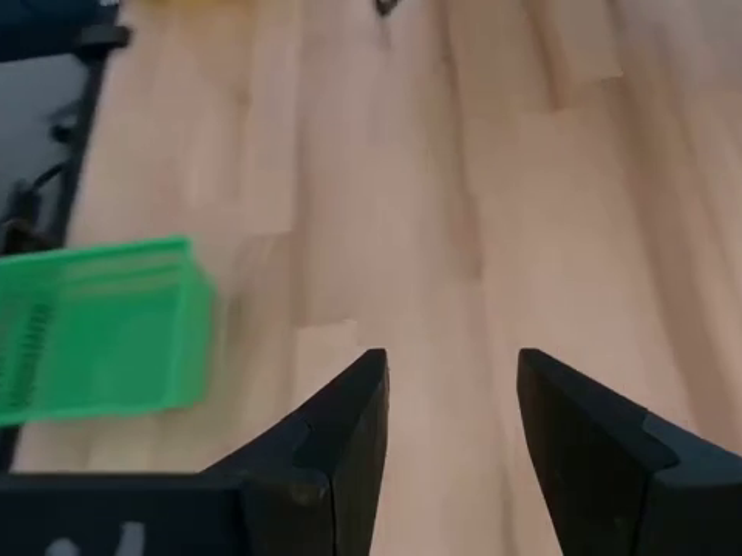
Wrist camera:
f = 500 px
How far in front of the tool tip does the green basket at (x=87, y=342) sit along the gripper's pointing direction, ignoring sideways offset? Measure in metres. approx. 0.231 meters
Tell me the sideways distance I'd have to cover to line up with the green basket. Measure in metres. left 0.250 meters
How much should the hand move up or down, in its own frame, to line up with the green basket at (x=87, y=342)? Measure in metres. down 0.115 meters
